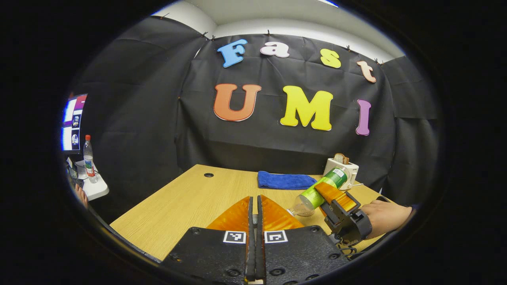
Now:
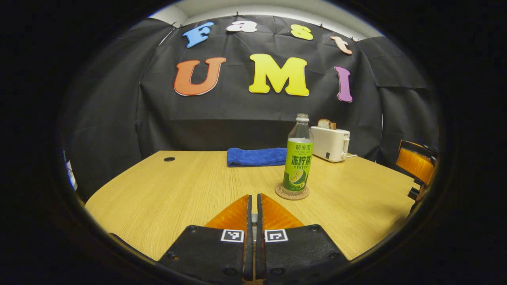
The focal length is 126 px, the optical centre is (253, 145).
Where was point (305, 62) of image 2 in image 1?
[331, 96]
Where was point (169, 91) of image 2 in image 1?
[209, 112]
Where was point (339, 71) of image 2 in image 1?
[361, 104]
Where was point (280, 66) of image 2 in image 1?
[309, 100]
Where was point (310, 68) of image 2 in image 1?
[335, 102]
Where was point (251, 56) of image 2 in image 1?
[284, 88]
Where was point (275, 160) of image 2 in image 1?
[295, 186]
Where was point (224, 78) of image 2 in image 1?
[259, 108]
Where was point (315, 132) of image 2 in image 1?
[330, 163]
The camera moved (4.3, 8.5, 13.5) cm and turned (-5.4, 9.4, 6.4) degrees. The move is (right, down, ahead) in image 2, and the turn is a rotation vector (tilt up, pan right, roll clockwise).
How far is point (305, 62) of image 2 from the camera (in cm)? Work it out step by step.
Match in image 1: (331, 96)
Lens distortion: too large to triangulate
Depth ≈ 55.9 cm
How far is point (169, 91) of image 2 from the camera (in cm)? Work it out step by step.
Match in image 1: (209, 112)
Lens distortion: too large to triangulate
Depth ≈ 55.1 cm
